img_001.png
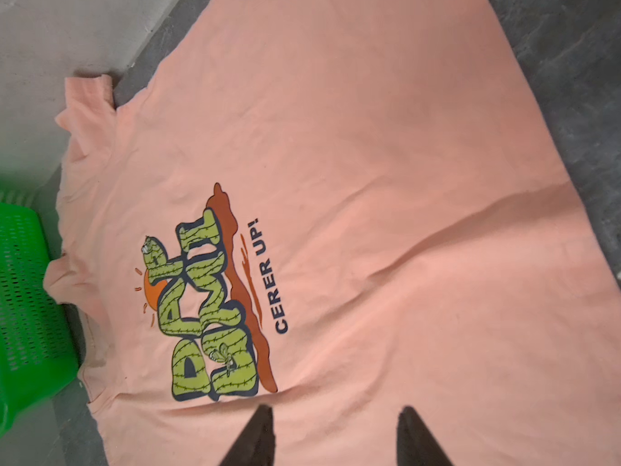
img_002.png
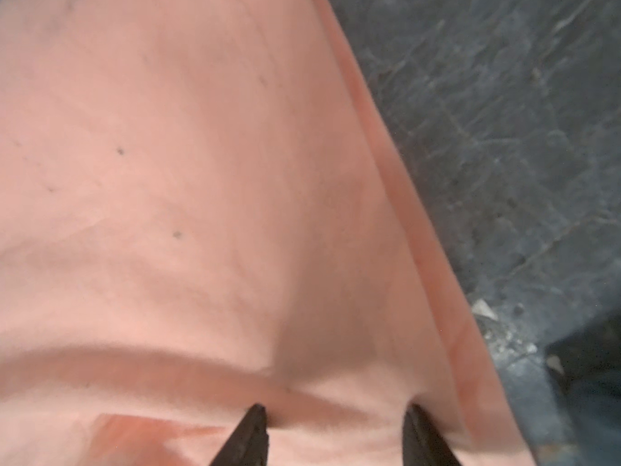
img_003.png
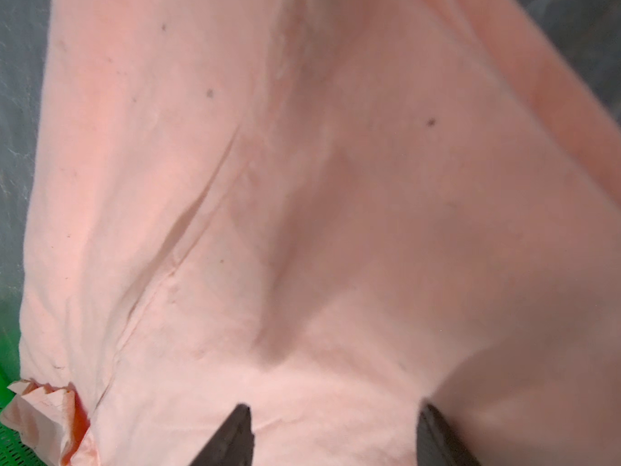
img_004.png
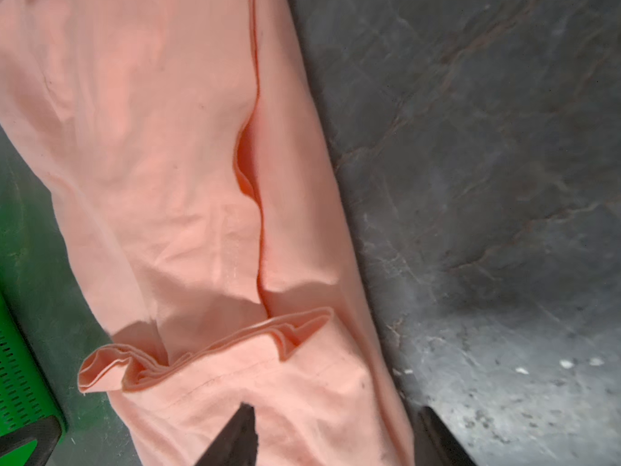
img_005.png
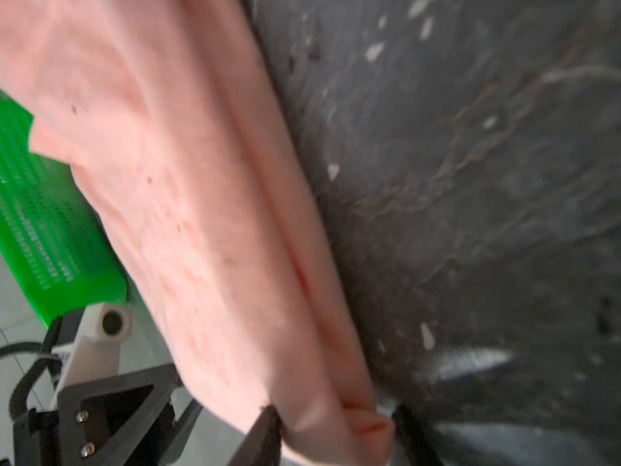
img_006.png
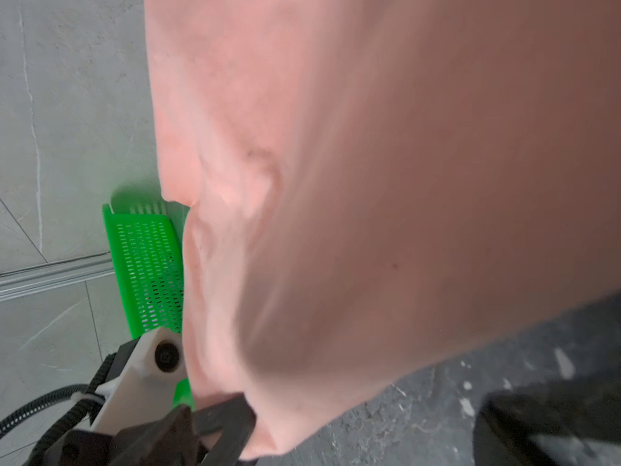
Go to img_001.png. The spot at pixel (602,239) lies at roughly 0.15 metres from the camera.
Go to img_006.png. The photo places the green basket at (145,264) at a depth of 0.52 metres.
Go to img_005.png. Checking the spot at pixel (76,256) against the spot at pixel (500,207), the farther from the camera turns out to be the spot at pixel (76,256).
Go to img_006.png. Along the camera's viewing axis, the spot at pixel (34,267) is 0.67 metres out.
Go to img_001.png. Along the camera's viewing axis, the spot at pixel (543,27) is 0.17 metres out.
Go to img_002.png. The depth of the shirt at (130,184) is 0.09 metres.
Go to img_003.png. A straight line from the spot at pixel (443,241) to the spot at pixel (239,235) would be 0.07 metres long.
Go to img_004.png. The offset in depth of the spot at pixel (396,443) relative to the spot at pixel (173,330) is -0.05 metres.
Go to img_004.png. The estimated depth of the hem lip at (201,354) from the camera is 0.15 metres.
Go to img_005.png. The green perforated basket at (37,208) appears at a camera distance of 0.44 metres.
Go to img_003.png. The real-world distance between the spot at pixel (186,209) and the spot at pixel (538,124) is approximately 0.11 metres.
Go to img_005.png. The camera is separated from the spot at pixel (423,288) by 0.07 metres.
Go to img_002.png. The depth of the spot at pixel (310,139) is 0.08 metres.
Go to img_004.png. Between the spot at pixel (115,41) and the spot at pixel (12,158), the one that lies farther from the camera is the spot at pixel (12,158).
